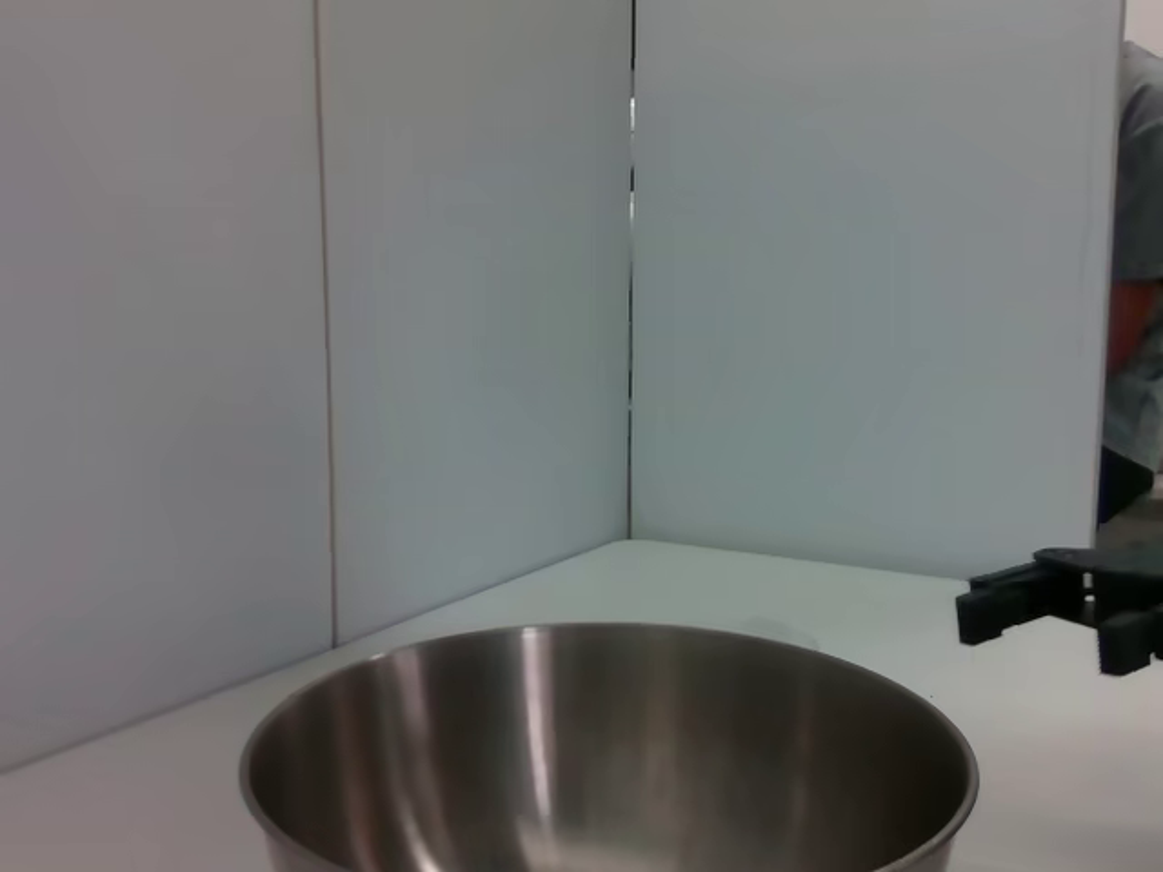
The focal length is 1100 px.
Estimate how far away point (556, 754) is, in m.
0.436
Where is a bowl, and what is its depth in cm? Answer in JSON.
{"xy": [607, 747], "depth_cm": 43.6}
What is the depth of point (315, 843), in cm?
36.0
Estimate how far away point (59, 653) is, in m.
0.544
